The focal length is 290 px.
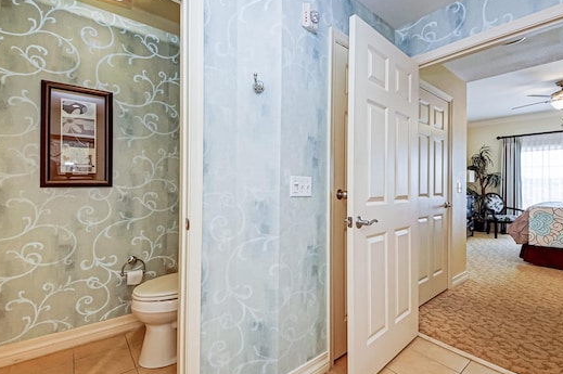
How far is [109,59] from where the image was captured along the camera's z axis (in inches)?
81.8

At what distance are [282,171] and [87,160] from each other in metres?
1.47

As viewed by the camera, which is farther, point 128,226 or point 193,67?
point 128,226

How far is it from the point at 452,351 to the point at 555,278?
2.58 m

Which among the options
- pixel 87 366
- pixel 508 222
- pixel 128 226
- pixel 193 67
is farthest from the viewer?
pixel 508 222

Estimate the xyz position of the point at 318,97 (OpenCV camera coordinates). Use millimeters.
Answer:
(203, -507, 1650)

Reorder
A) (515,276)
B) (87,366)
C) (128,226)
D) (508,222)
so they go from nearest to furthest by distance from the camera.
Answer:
(87,366) < (128,226) < (515,276) < (508,222)

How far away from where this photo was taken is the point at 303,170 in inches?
62.0

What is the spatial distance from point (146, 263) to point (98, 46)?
5.39 feet

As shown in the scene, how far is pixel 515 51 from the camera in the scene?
2634 mm

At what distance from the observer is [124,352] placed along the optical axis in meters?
1.91

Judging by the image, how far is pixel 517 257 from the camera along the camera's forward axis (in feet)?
14.6

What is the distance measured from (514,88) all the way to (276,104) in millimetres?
4777

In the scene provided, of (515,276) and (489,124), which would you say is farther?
(489,124)

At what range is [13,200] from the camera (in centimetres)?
176

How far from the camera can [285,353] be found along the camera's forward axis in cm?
154

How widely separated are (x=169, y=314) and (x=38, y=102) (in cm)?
158

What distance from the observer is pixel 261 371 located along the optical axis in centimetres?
151

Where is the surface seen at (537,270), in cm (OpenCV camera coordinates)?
(322, 105, 384)

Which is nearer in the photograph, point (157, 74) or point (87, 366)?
point (87, 366)

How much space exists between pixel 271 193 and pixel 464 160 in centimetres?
273

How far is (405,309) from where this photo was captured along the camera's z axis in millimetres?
1962

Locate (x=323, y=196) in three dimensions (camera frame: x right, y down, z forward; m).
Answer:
(0.24, 0.05, 1.71)
